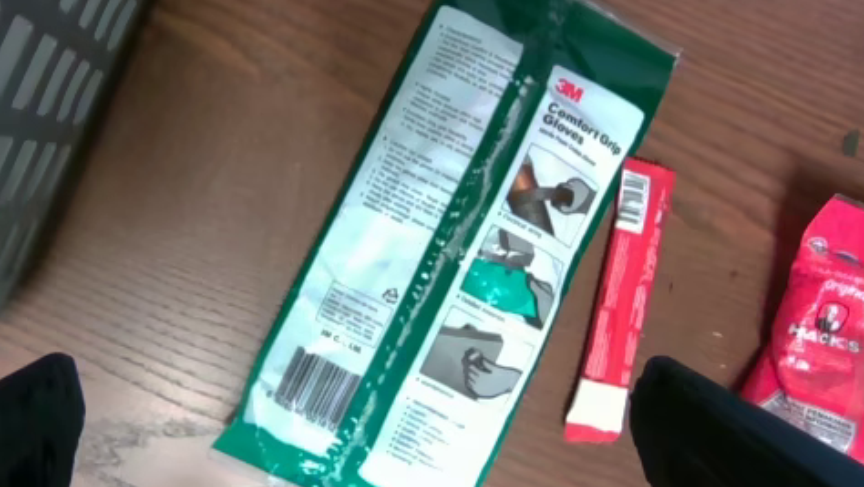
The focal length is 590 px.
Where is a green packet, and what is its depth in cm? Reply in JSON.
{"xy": [394, 363], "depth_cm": 30.5}
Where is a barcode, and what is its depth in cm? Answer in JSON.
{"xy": [318, 387], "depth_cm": 30.1}
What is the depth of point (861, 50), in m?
0.345
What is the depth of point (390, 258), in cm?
31.0
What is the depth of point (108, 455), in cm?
30.8
